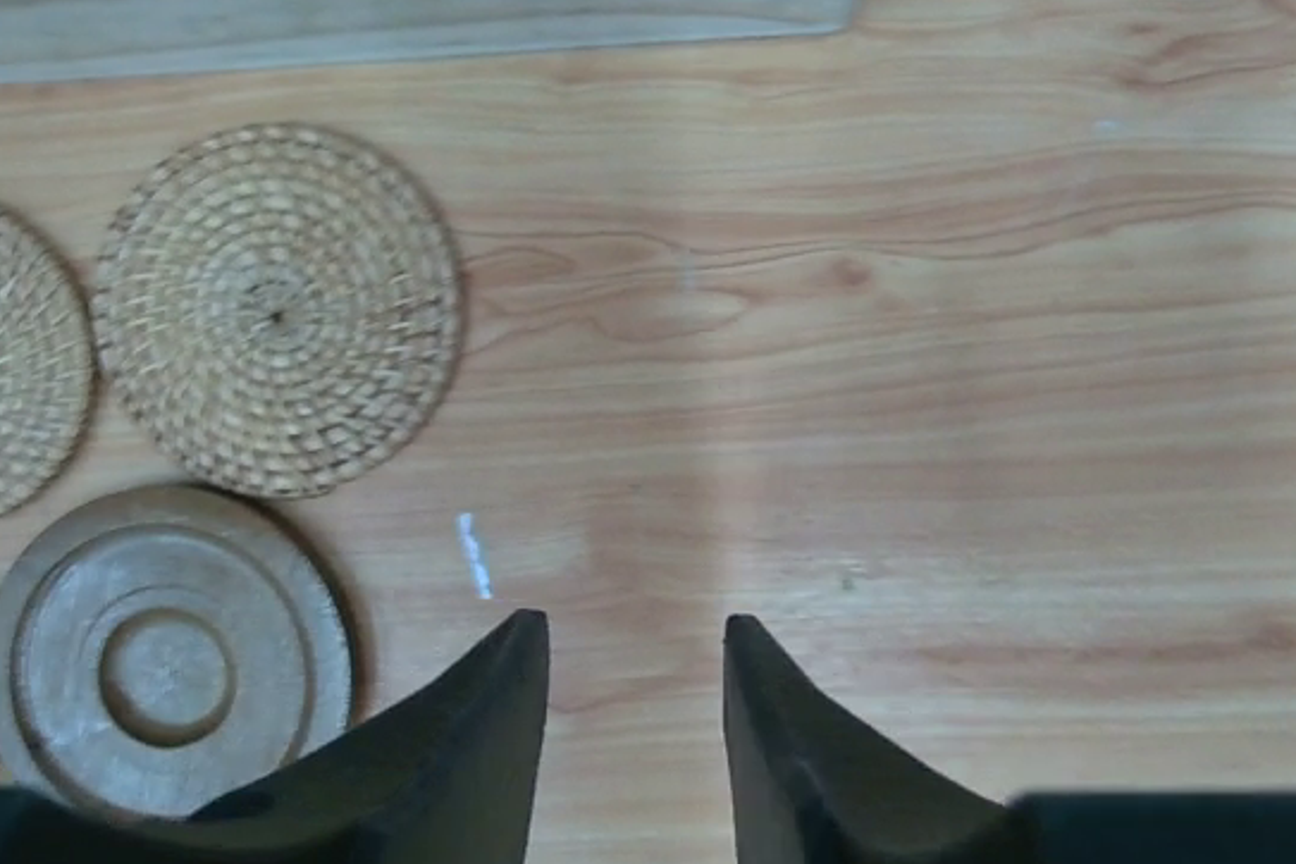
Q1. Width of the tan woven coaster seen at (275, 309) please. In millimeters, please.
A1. 108

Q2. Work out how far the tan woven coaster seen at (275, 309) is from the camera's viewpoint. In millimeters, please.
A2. 266

